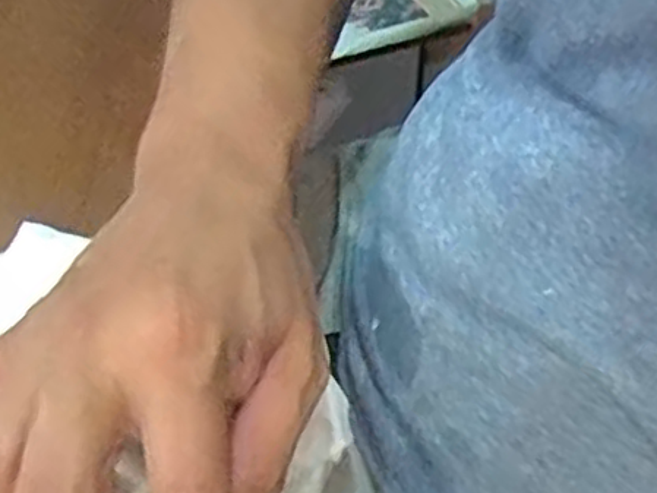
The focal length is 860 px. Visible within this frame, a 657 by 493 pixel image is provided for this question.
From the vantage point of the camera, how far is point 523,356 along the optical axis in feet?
0.89

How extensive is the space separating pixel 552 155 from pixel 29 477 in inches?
7.23

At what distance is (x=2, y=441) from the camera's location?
0.23 metres

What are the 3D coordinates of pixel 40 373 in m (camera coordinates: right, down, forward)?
(-0.079, 0.035, 0.234)

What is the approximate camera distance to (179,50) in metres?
0.33

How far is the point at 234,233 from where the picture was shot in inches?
10.60

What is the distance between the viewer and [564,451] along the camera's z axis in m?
0.26

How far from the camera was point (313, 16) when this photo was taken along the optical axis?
1.138ft

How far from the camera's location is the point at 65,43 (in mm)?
469

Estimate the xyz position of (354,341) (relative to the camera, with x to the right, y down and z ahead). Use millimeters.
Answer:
(11, 39, 347)

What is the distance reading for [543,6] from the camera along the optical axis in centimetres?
26.8

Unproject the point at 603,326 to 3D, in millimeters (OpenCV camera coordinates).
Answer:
(81, 24, 251)

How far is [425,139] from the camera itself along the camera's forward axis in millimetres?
333
